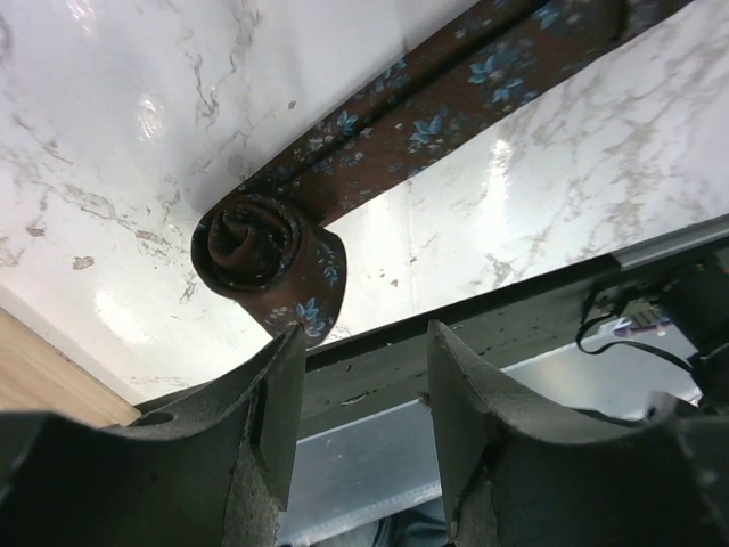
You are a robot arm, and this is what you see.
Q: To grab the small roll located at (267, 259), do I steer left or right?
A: Left.
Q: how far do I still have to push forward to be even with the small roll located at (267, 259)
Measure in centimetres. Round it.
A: 4 cm.
